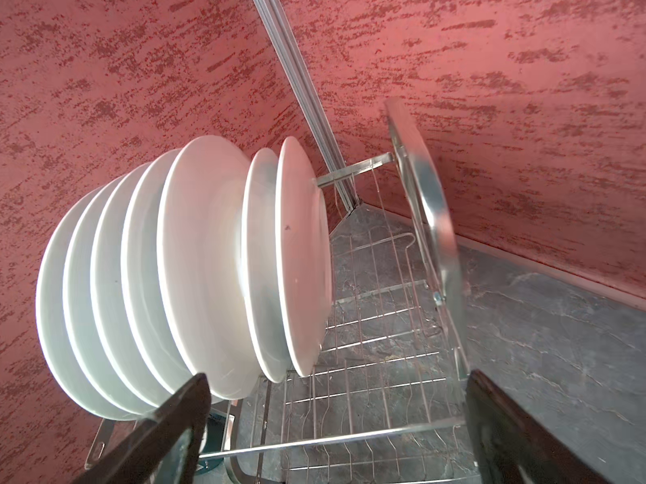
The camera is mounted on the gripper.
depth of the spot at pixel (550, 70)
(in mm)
About 288 millimeters from the camera.

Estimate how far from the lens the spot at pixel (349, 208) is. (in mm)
That's 789 millimeters.

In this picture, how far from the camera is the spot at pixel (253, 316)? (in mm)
Approximately 157 millimeters.

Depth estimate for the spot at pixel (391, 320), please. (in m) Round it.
Somewhere near 0.54 meters.

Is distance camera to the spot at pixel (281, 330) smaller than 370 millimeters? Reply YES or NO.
YES

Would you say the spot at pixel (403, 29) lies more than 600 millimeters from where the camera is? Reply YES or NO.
NO

